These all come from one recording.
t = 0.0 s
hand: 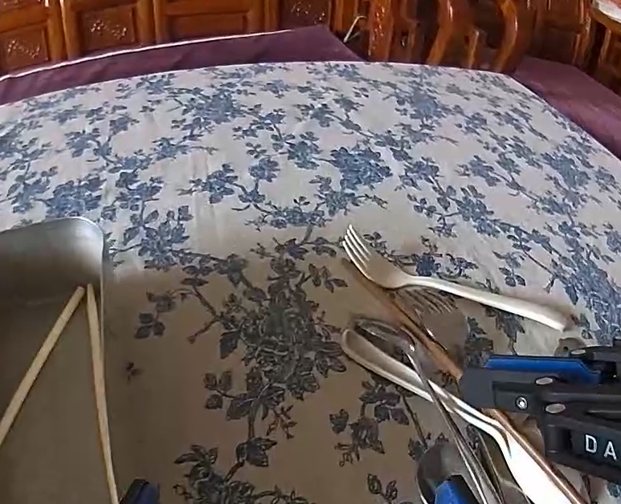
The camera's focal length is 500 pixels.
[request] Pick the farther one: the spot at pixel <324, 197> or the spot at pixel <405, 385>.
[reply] spot at pixel <324, 197>
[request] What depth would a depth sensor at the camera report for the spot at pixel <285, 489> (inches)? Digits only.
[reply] 7.5
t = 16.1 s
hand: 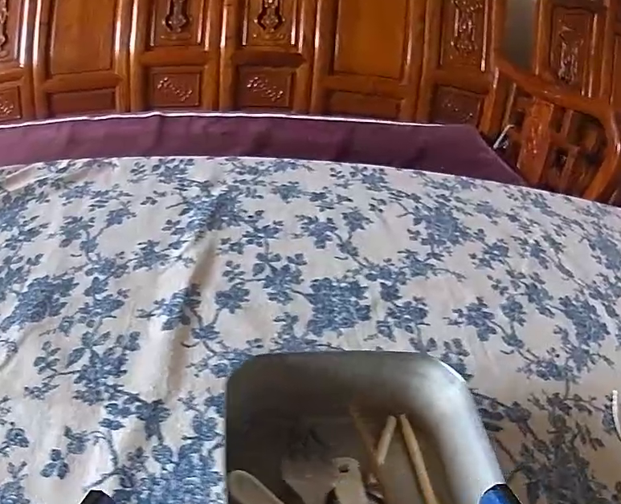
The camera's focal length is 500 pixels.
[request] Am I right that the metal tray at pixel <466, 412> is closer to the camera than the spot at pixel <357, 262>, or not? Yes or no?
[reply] yes
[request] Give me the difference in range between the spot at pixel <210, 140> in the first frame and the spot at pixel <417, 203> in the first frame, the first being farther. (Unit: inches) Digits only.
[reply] 2.3
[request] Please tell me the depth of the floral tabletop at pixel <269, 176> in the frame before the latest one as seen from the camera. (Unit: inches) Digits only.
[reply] 15.1
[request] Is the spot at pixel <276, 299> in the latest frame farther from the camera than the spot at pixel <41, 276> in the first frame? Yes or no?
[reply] yes
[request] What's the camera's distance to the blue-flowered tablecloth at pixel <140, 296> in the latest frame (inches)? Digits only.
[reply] 14.0
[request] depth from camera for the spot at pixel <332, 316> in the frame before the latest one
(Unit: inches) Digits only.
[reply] 10.7
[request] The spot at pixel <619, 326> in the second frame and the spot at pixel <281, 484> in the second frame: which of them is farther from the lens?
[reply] spot at pixel <619, 326> in the second frame
